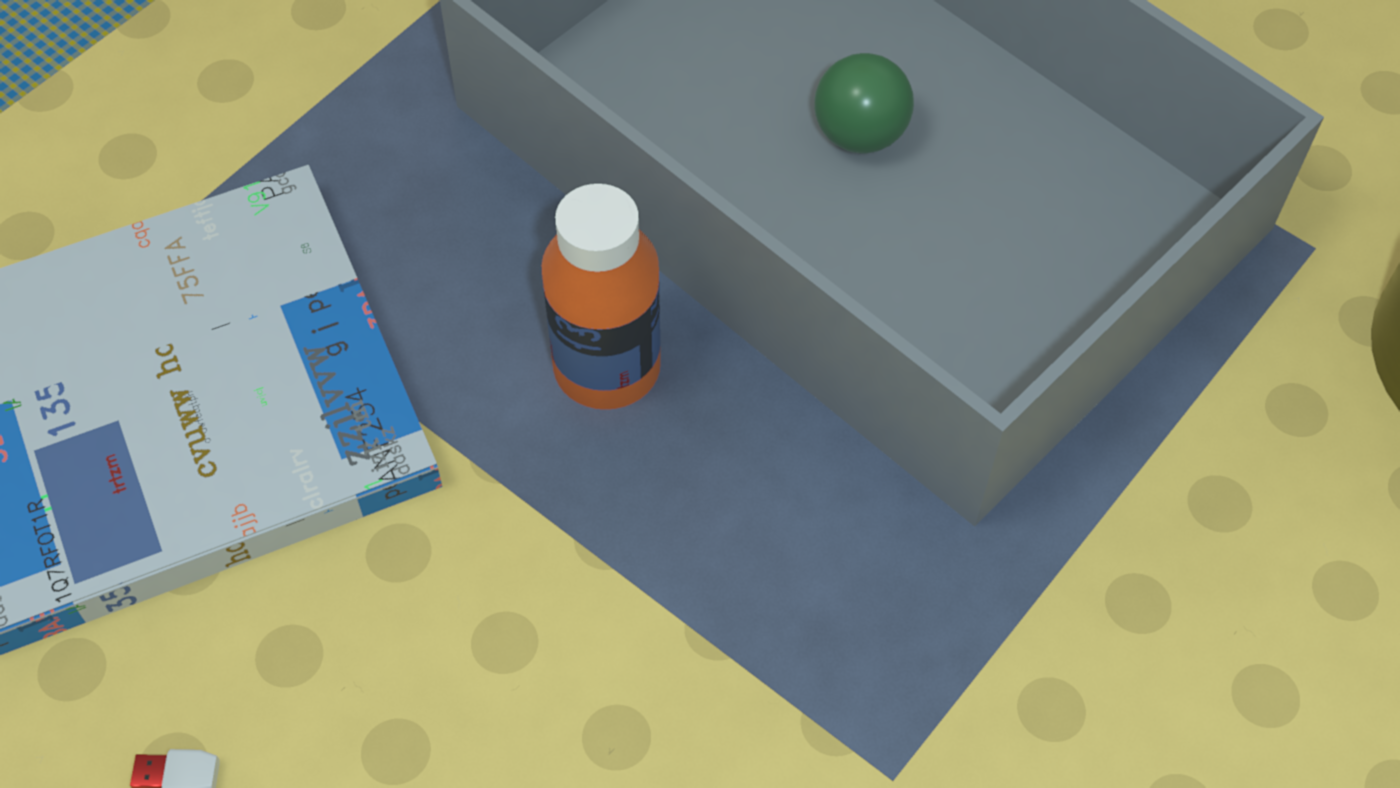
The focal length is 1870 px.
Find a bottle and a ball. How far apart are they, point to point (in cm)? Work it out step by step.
Bottle: at (602, 299), depth ~ 69.2 cm
Ball: at (864, 103), depth ~ 78.6 cm
Offset across the image ~ 13.6 cm
Depth offset = 78.6 - 69.2 = 9.4 cm
Total distance = sqrt(offset across the image**2 + depth offset**2) = sqrt(13.6**2 + 9.4**2) = 16.5 cm
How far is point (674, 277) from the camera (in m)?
0.784
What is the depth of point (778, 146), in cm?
82.2
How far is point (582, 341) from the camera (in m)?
0.714
